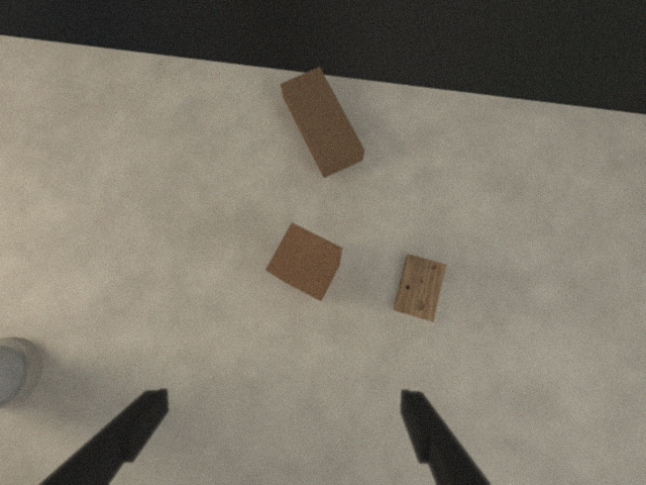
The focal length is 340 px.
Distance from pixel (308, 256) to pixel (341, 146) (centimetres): 20.5 centimetres
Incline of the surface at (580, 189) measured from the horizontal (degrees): 0°
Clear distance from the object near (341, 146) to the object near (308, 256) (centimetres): 10.8 centimetres
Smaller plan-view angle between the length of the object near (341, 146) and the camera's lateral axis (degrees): 65°
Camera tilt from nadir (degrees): 12°
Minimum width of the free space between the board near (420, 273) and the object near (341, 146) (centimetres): 15.5 centimetres
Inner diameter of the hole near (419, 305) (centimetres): 1.4 centimetres
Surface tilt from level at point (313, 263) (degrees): 0°
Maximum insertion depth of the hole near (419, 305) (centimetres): 0.5 centimetres
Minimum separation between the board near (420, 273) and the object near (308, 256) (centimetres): 8.7 centimetres
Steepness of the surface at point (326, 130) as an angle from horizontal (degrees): 0°
